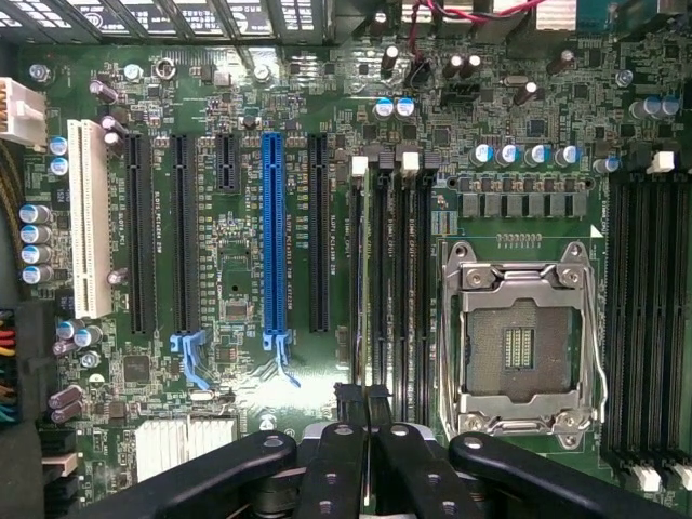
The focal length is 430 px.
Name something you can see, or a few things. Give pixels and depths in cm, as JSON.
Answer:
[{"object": "green board", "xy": [234, 280], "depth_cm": 20.0}]

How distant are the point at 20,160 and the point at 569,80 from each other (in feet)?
0.845

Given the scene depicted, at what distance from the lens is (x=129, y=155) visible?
187 millimetres

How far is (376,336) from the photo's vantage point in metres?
0.202

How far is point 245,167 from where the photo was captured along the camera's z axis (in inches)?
7.76

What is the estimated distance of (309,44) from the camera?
0.195m

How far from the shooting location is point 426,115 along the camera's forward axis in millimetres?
199

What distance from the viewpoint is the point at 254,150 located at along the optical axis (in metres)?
0.197

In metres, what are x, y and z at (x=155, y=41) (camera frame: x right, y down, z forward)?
(-0.086, -0.101, 0.191)

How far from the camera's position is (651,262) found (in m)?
0.204

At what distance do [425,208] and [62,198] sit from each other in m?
0.167

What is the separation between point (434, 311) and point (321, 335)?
5.5 cm

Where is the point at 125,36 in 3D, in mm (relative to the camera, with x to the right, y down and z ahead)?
(-97, -101, 187)

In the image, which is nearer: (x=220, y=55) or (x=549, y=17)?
(x=549, y=17)

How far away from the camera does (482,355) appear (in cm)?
20.3

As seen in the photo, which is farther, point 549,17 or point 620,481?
point 620,481

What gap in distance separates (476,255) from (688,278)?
0.350 ft

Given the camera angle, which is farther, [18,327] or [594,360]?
[594,360]
